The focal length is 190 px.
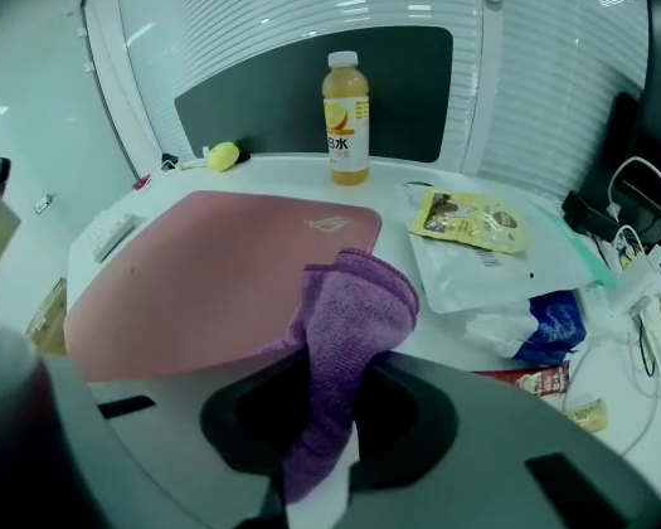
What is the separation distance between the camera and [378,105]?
0.268m

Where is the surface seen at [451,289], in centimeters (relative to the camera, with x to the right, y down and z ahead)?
(7.6, 1.6, 10.8)

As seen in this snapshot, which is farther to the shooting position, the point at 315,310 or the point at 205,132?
the point at 205,132

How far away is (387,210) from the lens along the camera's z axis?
0.242 metres

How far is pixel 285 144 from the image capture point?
0.407 metres

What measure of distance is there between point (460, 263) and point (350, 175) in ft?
0.750

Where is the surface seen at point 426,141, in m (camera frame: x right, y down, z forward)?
(0.171, -0.219, 0.282)

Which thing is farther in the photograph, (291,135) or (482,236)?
(291,135)

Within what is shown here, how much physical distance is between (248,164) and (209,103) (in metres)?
0.229

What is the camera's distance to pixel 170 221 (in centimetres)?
30.3

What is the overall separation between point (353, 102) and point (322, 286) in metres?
0.248

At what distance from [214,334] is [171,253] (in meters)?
0.171

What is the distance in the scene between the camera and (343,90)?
7.64 inches

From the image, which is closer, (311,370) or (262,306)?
(311,370)

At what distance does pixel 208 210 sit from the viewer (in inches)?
11.89

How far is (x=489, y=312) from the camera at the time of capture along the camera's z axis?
0.099 meters

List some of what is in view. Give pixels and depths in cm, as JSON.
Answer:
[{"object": "orange juice bottle", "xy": [346, 117], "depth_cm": 21.9}, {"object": "purple cloth", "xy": [351, 328], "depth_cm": 9.2}]

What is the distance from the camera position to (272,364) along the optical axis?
3.01 inches
